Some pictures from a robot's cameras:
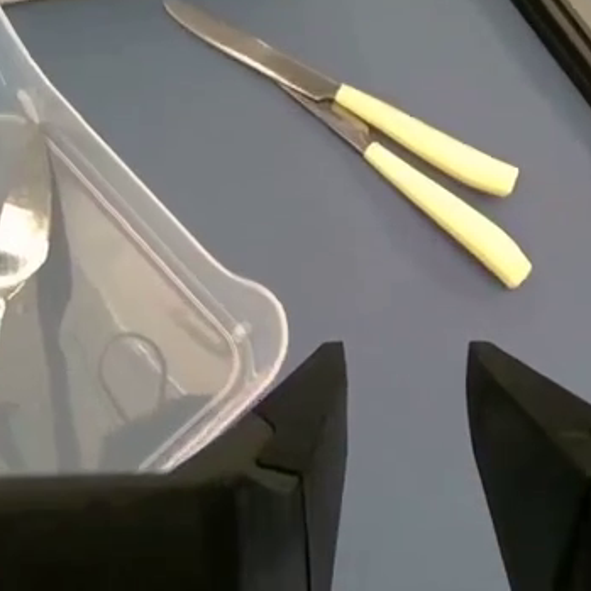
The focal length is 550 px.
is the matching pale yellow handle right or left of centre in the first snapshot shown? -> right
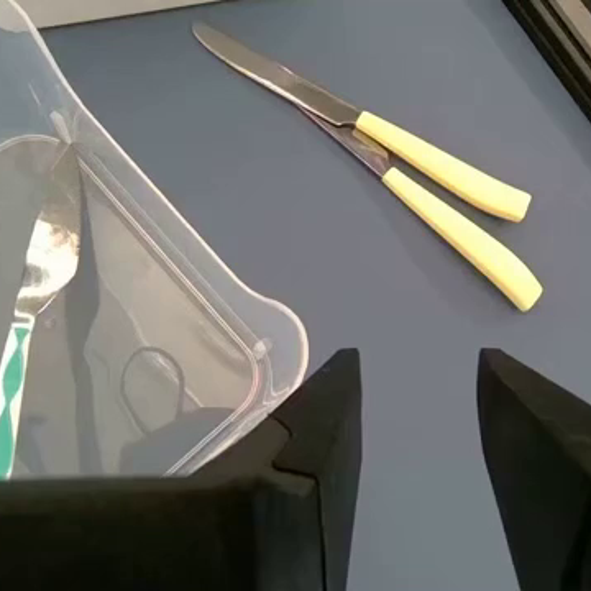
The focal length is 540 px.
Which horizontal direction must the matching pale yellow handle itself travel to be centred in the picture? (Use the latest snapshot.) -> left
